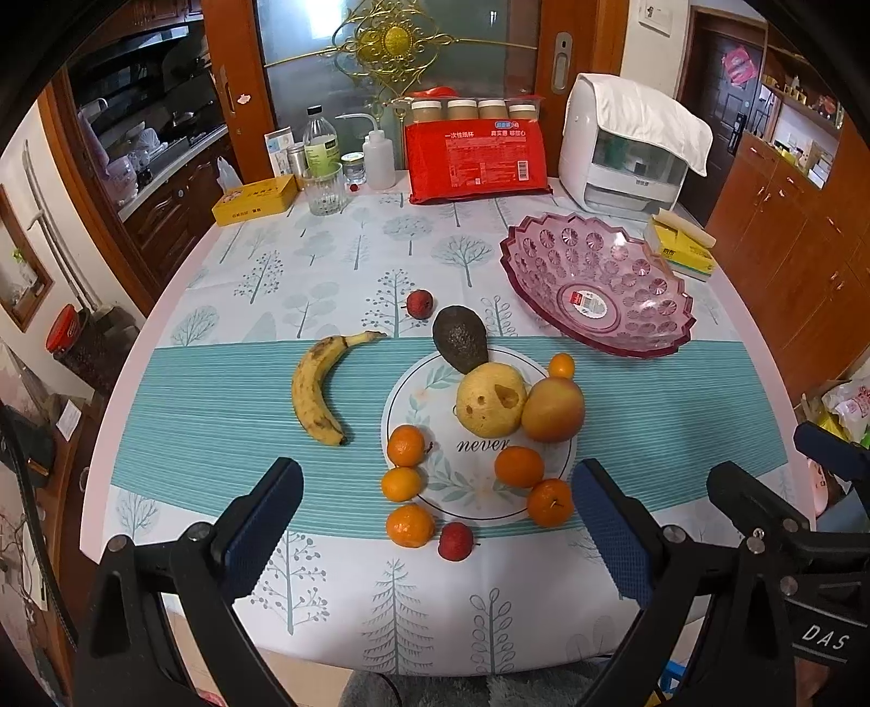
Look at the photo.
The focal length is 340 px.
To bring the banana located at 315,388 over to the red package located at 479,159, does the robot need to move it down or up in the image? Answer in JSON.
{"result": "up"}
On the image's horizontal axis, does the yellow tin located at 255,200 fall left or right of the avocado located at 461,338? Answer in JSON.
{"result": "left"}
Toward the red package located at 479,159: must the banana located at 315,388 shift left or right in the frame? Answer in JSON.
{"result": "right"}
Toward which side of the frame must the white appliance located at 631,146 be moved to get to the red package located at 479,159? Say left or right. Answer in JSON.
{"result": "left"}
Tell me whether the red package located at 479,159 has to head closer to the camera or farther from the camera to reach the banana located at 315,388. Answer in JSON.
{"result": "closer"}
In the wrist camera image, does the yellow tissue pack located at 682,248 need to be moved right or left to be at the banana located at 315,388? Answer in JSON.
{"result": "left"}
